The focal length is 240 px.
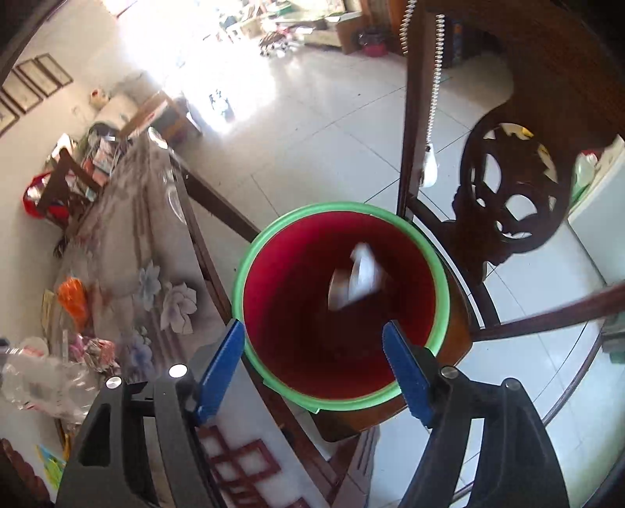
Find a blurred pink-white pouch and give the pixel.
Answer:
(356,274)

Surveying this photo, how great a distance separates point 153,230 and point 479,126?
44.5 cm

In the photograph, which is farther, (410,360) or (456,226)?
(456,226)

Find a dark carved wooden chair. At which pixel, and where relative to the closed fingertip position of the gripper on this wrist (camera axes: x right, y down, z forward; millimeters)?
(508, 188), offset (236, -128, 80)

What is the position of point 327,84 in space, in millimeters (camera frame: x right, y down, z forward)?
(109, -1360, 1459)

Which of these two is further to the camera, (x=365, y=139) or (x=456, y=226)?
(x=365, y=139)

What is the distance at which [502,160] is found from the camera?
197 mm

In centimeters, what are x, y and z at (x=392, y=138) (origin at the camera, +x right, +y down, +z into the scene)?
(42.8, -67.4, 111.6)

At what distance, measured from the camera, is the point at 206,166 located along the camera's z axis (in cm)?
150.7

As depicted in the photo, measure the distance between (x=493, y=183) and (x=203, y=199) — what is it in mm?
1261

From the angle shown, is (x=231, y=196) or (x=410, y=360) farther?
(x=231, y=196)

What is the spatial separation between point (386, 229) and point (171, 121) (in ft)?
6.980

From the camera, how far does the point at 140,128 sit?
145.6cm

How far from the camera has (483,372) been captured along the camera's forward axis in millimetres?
669

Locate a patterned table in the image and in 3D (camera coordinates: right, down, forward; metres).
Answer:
(129,242), at (-0.287, -0.032, 0.294)

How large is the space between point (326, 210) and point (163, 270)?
213 mm

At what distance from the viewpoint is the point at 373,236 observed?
32.6 cm

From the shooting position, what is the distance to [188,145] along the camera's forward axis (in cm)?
174.1

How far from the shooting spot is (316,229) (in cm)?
32.9

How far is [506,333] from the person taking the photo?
0.937ft
